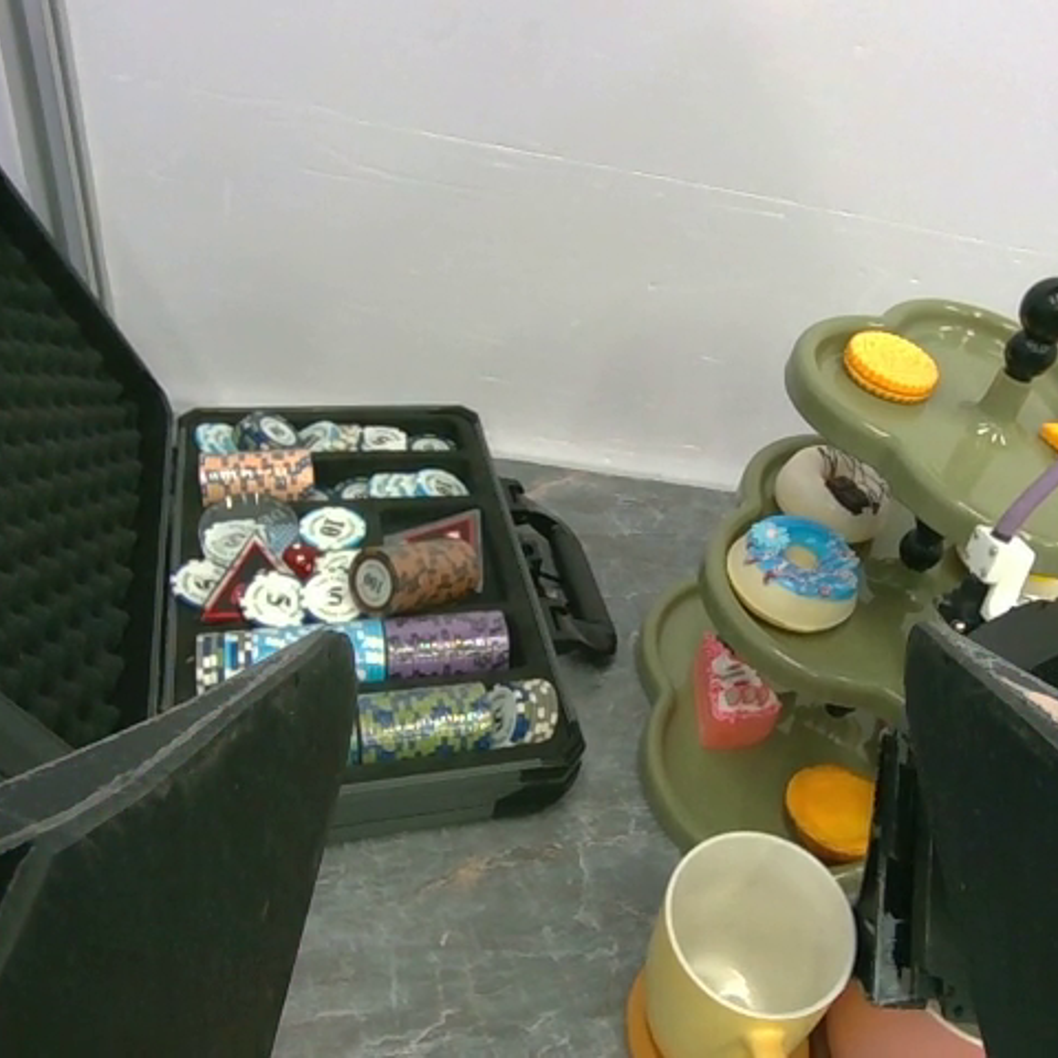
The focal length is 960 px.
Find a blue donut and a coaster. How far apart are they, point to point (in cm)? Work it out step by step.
Blue donut: pixel (827, 583), depth: about 48.2 cm
Coaster: pixel (633, 1012), depth: about 44.9 cm
Offset across the image: about 22.4 cm
Depth offset = 48.2 - 44.9 = 3.3 cm
Distance = sqrt(offset across the image^2 + depth offset^2) = sqrt(22.4^2 + 3.3^2) = 22.6 cm
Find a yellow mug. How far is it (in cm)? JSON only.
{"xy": [757, 931], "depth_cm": 44.5}
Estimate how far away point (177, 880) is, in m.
0.091
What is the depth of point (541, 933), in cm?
47.9
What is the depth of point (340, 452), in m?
0.654
